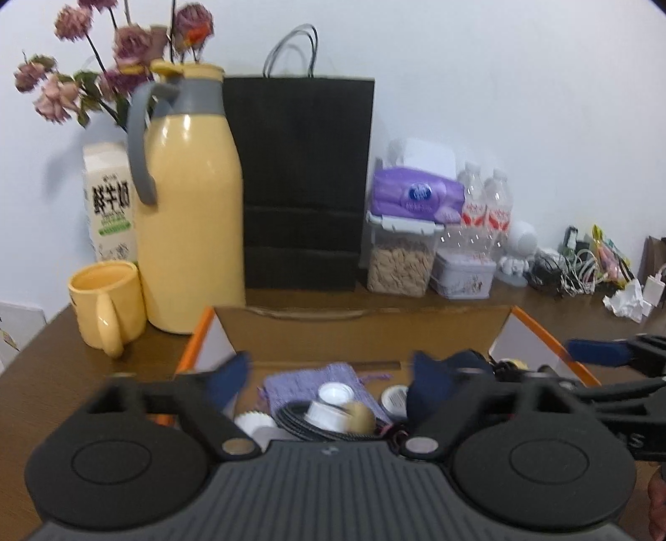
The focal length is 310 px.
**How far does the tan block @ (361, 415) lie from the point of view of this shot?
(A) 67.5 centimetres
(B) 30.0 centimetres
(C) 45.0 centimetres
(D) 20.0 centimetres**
D

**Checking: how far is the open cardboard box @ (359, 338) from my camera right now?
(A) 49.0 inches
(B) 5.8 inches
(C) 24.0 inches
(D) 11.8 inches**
D

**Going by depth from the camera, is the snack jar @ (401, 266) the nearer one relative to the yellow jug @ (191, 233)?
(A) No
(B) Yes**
A

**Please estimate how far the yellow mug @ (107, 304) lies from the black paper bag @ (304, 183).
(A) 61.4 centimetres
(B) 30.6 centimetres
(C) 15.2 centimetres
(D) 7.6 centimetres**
B

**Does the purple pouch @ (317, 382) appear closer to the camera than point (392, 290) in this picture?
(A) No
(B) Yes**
B

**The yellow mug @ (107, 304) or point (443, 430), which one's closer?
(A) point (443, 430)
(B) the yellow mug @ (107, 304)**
A

